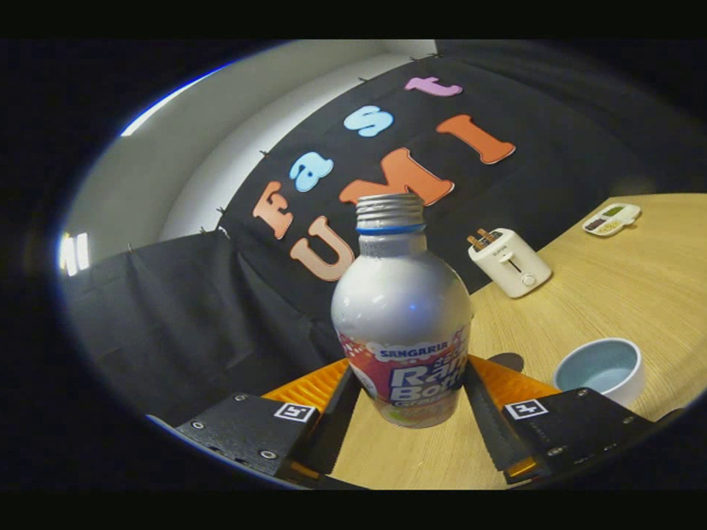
nearer the camera, the silver bottle at column 403, row 316 or the spot at pixel column 213, row 246:
the silver bottle at column 403, row 316
the spot at pixel column 339, row 375 depth from viewpoint:
11.6cm
the white toaster at column 510, row 260-the spot at pixel column 459, row 326 closer to camera:
the spot at pixel column 459, row 326
the spot at pixel column 494, row 102 z-depth:
57.6cm
farther from camera (the spot at pixel column 386, row 262 vs the spot at pixel column 324, row 308):
the spot at pixel column 324, row 308
sensor-to-spot at pixel column 405, row 196 distance:
9.2cm
